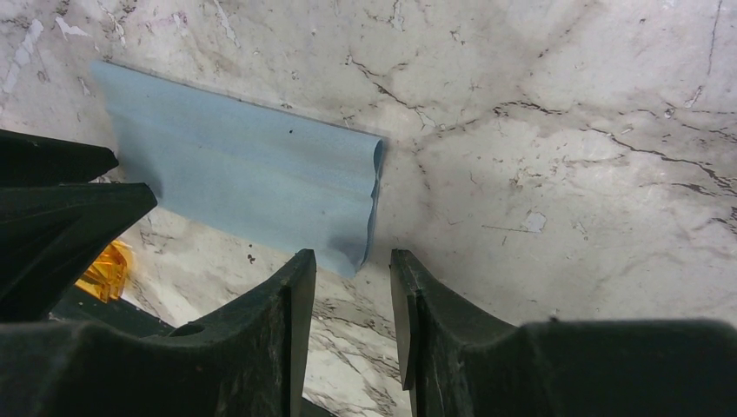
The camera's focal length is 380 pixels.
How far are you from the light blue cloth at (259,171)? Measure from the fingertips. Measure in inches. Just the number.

2

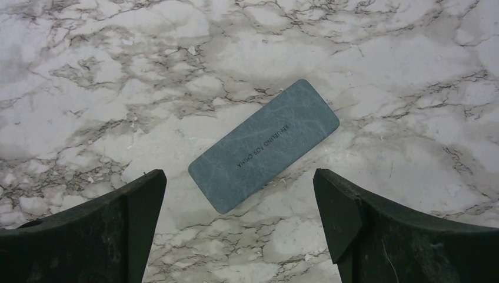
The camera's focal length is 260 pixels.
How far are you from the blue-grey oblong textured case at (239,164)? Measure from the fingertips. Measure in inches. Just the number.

5

